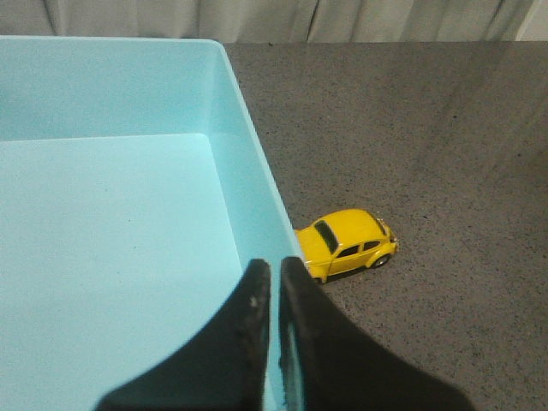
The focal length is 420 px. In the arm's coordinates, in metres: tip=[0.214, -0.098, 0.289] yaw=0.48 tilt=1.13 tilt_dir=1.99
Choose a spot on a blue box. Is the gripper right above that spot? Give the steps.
Blue box: at (139, 197)
Where the gripper would land: below the picture
Error right in the picture ≈ -0.089 m
Error up in the picture ≈ 0.191 m
Picture right, in the arm's axes = (cos(yaw), sin(yaw)) = (cos(0.48), sin(0.48)) = (0.887, 0.462)
Picture up, in the arm's axes = (-sin(yaw), cos(yaw)) = (-0.462, 0.887)
Move = error right × picture right + error up × picture up = -0.089 × (0.887, 0.462) + 0.191 × (-0.462, 0.887) = (-0.167, 0.128) m
New position = tip + move = (0.214, -0.098) + (-0.167, 0.128) = (0.047, 0.030) m
Length of the move = √((-0.167)² + 0.128²) = 0.210 m
Lined up (within 0.02 m)? 0.210 ≥ 0.02, so no
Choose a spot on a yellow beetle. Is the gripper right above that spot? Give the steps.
Yellow beetle: at (347, 240)
Where the gripper would land: below the picture
Error right in the picture ≈ 0.079 m
Error up in the picture ≈ 0.138 m
Picture right, in the arm's axes = (cos(yaw), sin(yaw)) = (cos(0.48), sin(0.48)) = (0.887, 0.462)
Picture up, in the arm's axes = (-sin(yaw), cos(yaw)) = (-0.462, 0.887)
Move = error right × picture right + error up × picture up = 0.079 × (0.887, 0.462) + 0.138 × (-0.462, 0.887) = (0.006, 0.159) m
New position = tip + move = (0.214, -0.098) + (0.006, 0.159) = (0.220, 0.061) m
Length of the move = √(0.006² + 0.159²) = 0.159 m
Lined up (within 0.02 m)? 0.159 ≥ 0.02, so no
